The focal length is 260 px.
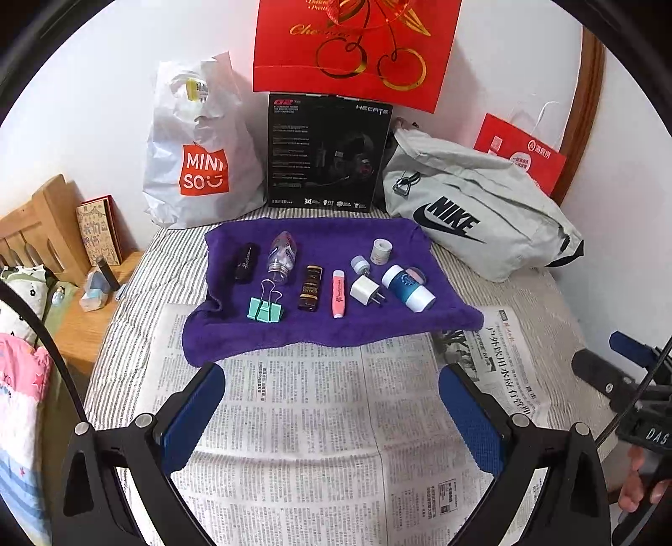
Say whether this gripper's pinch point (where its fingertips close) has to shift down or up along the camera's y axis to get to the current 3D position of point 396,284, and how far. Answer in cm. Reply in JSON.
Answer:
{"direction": "up", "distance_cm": 4.4}

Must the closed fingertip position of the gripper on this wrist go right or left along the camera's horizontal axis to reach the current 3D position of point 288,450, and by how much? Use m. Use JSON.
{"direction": "left", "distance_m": 0.043}

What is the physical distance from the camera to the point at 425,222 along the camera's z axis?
1.462 feet

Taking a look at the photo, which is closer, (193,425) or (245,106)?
(193,425)

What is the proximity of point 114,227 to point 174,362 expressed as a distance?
0.599 m

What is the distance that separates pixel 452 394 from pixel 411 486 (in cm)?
18.7

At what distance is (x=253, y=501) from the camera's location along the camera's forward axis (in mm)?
172

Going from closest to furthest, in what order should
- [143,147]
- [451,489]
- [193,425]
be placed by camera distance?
[193,425]
[451,489]
[143,147]

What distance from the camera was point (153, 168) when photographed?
327 millimetres

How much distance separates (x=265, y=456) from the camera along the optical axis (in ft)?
0.682

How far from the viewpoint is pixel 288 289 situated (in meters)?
0.352

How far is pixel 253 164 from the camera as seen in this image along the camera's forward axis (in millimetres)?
397

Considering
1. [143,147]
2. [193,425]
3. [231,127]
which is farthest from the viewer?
[143,147]

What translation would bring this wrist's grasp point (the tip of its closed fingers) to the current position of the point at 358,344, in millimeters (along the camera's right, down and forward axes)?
(32, 29, 178)

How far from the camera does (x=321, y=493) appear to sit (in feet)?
0.612

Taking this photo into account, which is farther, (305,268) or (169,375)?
(305,268)

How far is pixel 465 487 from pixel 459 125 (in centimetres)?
65.2

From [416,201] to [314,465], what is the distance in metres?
0.444

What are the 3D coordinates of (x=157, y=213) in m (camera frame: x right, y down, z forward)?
(-0.333, -0.148, 0.391)

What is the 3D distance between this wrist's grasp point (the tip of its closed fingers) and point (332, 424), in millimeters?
152

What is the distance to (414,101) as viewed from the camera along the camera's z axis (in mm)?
329

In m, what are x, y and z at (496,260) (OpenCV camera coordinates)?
(0.288, -0.055, 0.385)

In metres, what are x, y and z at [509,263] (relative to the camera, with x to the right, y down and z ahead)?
(0.312, -0.049, 0.374)

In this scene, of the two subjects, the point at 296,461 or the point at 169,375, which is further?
the point at 169,375

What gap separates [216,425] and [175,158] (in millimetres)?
395

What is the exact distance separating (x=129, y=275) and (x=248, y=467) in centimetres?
65.5

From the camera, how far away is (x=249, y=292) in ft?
1.122
